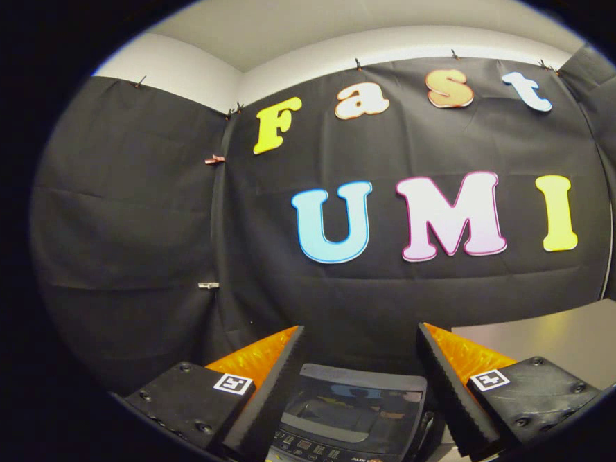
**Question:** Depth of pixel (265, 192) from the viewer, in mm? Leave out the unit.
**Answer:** 1043

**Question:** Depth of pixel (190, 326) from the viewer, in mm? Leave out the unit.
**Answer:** 914

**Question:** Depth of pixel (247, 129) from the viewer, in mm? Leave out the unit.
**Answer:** 1205

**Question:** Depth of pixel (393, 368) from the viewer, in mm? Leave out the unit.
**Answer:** 666

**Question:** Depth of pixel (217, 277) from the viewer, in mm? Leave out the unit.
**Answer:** 1122

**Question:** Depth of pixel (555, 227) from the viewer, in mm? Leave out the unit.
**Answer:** 410

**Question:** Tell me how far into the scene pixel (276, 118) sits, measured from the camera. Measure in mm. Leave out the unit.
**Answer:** 1093

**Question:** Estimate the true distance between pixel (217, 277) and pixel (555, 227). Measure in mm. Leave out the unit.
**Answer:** 1503

